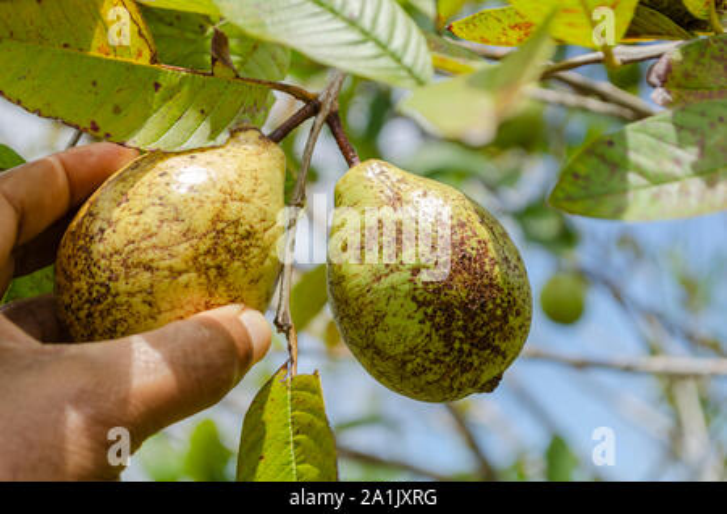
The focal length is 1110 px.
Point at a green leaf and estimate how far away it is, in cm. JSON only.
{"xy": [480, 94], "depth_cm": 33.0}
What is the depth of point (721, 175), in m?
0.394
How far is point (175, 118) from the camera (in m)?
0.463
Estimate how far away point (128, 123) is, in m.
0.459
